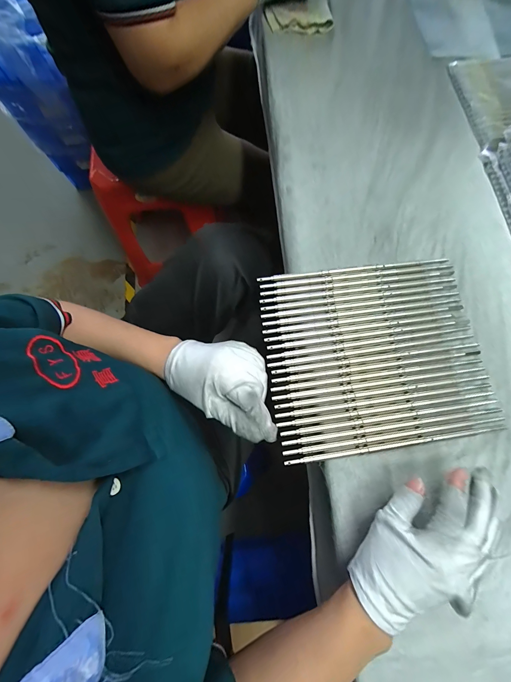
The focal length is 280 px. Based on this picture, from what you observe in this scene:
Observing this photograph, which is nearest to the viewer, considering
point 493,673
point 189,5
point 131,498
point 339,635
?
point 131,498

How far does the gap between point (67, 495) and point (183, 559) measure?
0.097m

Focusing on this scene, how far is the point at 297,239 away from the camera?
37.9cm

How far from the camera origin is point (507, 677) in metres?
0.264

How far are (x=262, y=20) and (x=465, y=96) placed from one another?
36.2cm

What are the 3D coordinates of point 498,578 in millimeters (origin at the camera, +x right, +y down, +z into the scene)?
(254, 248, 290)

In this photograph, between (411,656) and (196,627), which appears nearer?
(196,627)

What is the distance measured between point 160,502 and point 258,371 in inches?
5.42

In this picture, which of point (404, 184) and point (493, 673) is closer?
point (493, 673)

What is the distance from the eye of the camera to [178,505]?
0.222m

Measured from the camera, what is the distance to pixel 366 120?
0.433 metres

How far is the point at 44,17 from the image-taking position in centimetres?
48.1

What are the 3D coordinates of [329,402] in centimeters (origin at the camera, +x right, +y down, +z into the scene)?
(8.5, 7.1, 32.0)

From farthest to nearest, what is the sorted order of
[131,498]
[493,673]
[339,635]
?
[493,673] > [339,635] > [131,498]

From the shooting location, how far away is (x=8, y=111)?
3.381 ft

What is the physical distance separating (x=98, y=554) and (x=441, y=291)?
17.25 inches

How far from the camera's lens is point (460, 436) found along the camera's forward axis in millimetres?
322

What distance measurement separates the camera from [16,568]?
14.1cm

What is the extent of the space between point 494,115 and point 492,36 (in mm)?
213

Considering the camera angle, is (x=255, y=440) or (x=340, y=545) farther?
(x=340, y=545)

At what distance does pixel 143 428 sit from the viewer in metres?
0.228

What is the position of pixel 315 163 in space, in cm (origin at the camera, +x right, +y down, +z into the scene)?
(8.9, -26.2, 40.9)

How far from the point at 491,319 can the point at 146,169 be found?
2.518ft
